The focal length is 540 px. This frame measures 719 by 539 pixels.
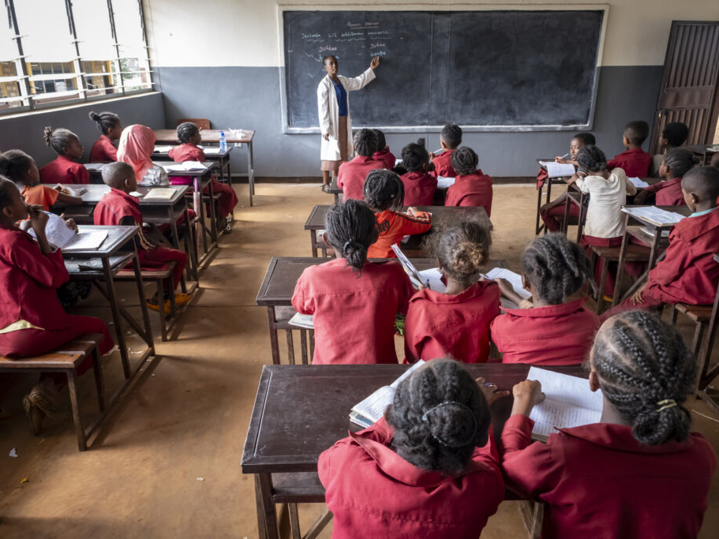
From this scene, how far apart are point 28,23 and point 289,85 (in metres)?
3.01

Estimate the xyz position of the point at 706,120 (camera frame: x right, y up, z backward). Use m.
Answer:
(4.51, 1.94, -6.86)

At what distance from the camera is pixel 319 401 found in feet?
4.56

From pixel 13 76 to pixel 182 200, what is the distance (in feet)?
5.98

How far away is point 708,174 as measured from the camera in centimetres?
257

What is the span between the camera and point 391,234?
268 centimetres

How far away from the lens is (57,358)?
7.16 ft

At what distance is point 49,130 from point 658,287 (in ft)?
13.9

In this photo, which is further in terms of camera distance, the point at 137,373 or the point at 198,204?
the point at 198,204

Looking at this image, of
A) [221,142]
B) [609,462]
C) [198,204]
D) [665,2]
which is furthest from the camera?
[665,2]

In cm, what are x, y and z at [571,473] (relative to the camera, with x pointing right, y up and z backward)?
(40, -39, -101)

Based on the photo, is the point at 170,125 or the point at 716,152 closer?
the point at 716,152

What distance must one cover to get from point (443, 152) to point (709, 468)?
149 inches

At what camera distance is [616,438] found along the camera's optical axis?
101 centimetres

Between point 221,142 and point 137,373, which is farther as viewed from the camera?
point 221,142

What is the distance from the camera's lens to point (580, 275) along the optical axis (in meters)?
1.58

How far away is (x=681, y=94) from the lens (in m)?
6.60

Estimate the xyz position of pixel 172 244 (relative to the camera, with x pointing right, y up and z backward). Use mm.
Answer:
(-1296, 175, -3748)

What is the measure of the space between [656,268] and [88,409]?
9.64 ft

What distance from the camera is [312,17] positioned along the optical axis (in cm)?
644

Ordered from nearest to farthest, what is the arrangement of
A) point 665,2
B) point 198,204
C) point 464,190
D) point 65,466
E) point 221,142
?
point 65,466 < point 464,190 < point 198,204 < point 221,142 < point 665,2

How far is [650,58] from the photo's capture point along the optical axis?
6.70 metres

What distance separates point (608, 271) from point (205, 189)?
348cm
